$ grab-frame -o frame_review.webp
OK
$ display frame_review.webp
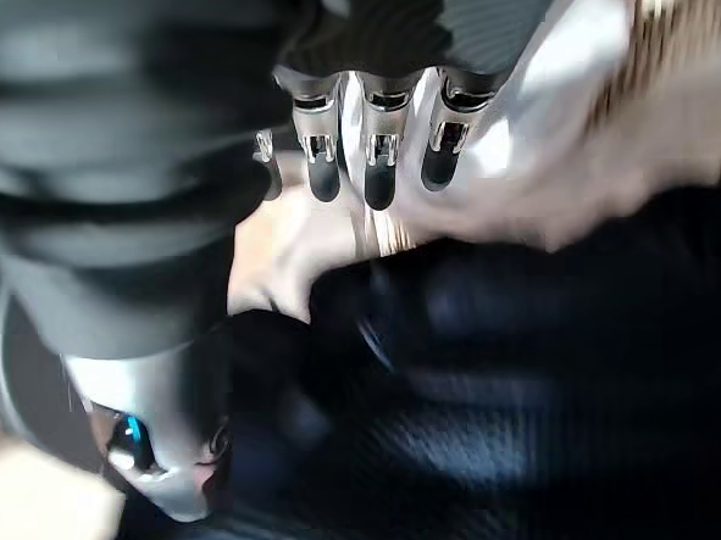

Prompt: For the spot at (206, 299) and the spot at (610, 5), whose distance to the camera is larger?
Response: the spot at (610, 5)

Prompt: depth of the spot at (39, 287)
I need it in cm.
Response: around 5.2 cm

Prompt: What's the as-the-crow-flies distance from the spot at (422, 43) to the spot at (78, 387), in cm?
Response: around 8.6 cm

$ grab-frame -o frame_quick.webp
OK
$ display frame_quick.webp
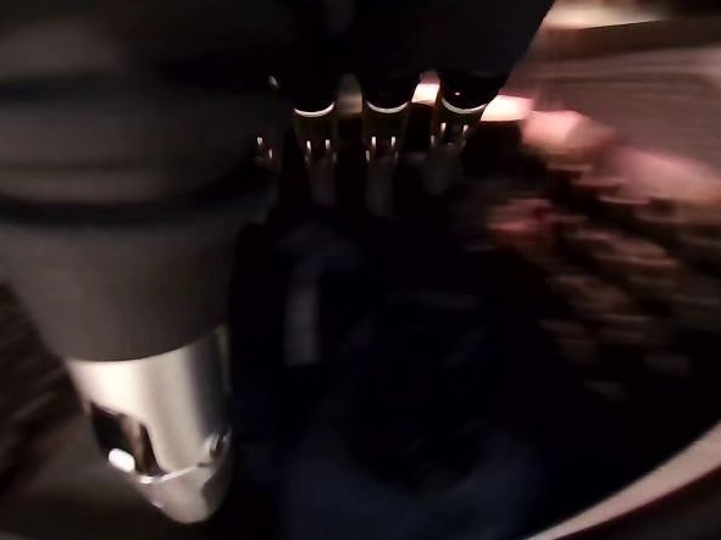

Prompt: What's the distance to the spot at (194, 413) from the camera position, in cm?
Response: around 8.3 cm

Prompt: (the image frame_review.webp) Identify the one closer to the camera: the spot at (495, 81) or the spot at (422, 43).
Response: the spot at (422, 43)

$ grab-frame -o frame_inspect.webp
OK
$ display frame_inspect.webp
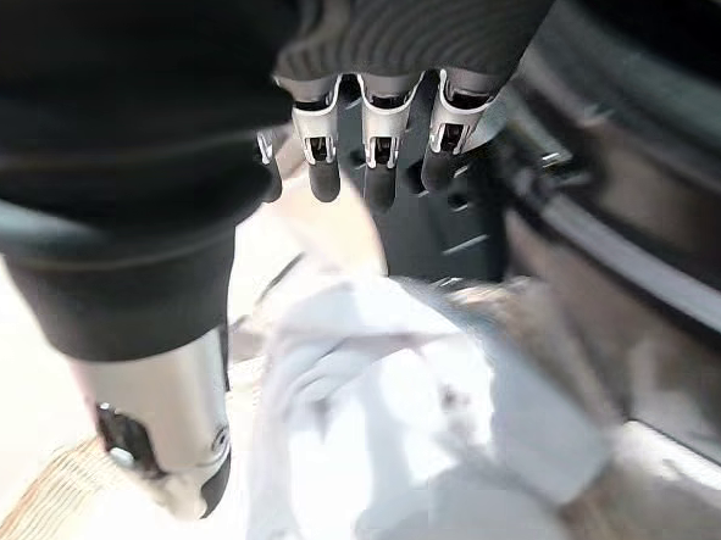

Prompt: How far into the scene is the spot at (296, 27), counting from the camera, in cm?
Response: around 5.6 cm

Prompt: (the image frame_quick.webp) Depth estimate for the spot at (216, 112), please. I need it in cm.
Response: around 5.1 cm

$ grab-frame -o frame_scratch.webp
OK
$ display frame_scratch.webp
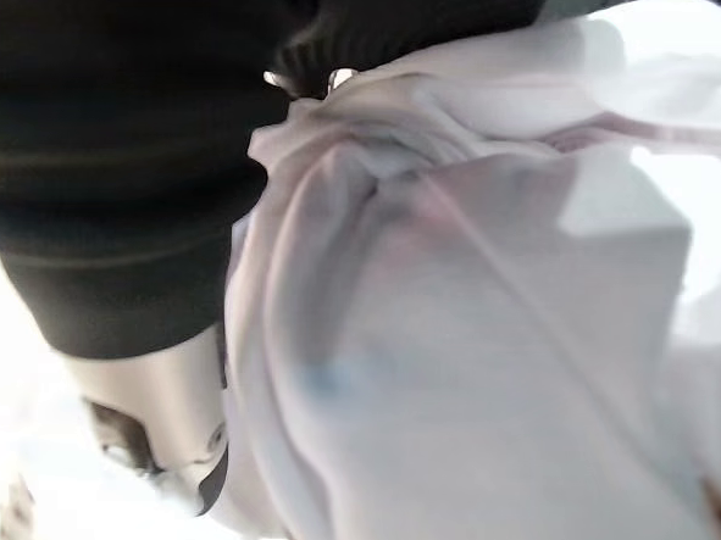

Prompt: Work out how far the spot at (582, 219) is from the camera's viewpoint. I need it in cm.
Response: around 8.8 cm

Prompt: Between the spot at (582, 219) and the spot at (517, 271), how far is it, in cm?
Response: around 1.9 cm

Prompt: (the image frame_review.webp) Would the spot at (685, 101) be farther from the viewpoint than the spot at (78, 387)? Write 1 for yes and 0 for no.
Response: 1

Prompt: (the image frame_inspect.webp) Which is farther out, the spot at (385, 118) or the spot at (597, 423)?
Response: the spot at (597, 423)

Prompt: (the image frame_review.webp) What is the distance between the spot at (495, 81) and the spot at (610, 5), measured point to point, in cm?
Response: around 10.3 cm

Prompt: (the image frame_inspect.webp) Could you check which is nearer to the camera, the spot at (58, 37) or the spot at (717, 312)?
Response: the spot at (58, 37)

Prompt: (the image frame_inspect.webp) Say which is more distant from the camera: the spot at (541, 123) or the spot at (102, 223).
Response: the spot at (541, 123)

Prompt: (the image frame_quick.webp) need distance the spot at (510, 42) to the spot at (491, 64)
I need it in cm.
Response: around 0.5 cm

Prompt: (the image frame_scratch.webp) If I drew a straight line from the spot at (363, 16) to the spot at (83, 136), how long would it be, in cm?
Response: around 6.8 cm

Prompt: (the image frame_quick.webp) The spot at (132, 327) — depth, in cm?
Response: around 6.4 cm

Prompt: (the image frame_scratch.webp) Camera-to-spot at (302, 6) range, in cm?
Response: around 8.9 cm

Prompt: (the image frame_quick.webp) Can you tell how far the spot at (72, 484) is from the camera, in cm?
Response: around 12.9 cm

